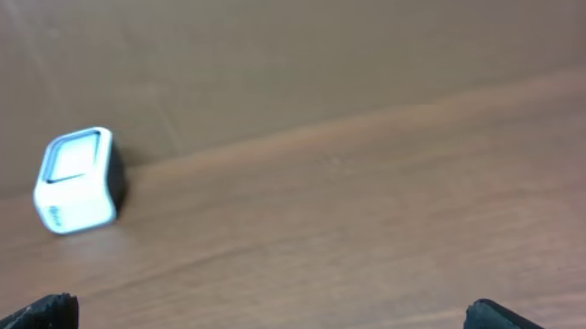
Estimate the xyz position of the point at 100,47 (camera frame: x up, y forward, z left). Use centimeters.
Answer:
(16.5, 56.1, 27.1)

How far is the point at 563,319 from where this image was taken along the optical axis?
0.277 meters

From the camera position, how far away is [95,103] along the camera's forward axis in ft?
1.969

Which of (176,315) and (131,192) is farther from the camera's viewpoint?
(131,192)

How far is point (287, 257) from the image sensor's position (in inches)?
15.11

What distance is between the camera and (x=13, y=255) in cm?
48.9

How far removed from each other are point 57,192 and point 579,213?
1.786ft

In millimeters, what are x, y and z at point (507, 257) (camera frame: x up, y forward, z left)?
(-74, 332, -169)

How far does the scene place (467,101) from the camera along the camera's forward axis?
0.580 metres

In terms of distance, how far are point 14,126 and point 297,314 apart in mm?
554

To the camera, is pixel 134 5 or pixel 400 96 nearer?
pixel 134 5

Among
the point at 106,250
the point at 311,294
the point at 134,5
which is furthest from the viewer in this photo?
the point at 134,5

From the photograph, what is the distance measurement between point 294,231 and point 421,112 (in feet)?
0.914

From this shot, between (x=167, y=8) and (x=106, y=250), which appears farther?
(x=167, y=8)

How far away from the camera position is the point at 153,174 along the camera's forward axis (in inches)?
23.62

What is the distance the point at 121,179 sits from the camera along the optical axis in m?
0.567

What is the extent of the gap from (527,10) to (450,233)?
379 millimetres

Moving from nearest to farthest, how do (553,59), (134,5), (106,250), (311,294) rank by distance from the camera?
1. (311,294)
2. (106,250)
3. (134,5)
4. (553,59)

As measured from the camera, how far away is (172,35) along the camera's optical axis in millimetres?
559

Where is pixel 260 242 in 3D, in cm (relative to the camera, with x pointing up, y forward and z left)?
(-7.9, 41.2, 3.3)

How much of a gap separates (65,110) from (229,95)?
253mm

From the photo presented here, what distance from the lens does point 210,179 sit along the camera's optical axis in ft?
1.802

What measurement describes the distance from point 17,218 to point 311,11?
20.34 inches
